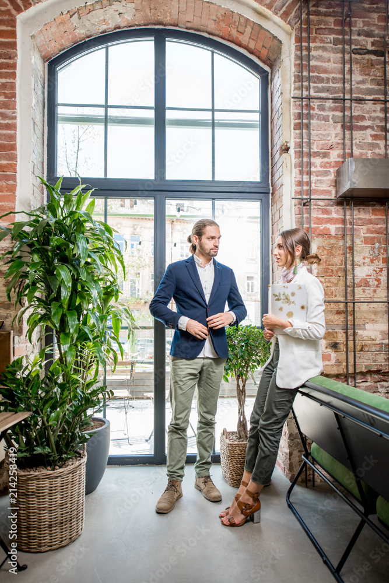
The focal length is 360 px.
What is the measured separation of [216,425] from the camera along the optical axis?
2893 millimetres

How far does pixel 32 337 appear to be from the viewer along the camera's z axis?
2564mm

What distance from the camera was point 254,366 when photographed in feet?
8.13

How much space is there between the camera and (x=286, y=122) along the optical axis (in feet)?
8.73

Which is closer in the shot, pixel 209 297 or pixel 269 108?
pixel 209 297

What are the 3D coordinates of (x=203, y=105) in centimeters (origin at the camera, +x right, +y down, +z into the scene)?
(8, -154, 295)

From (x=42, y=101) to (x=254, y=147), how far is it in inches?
67.9

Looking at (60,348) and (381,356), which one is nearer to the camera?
(60,348)

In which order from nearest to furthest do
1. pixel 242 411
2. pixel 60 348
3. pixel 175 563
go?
pixel 175 563 → pixel 60 348 → pixel 242 411

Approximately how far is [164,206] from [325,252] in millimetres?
1293

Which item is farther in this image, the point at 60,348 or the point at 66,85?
the point at 66,85

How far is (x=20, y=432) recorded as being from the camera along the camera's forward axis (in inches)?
73.8

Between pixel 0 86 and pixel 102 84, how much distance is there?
765 millimetres

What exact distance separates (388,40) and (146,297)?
105 inches

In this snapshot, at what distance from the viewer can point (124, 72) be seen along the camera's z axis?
2.91 metres

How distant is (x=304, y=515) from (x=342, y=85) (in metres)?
2.92

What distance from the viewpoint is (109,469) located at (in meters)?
2.70

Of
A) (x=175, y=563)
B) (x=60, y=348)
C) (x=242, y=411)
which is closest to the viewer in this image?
(x=175, y=563)

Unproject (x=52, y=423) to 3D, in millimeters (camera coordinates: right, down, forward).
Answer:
(-732, 679, 1837)

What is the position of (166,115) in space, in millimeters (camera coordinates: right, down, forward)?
(-229, -1437, 2918)

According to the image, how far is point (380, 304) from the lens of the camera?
259cm

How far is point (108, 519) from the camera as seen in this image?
2.07 metres

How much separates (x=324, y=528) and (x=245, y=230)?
81.7 inches
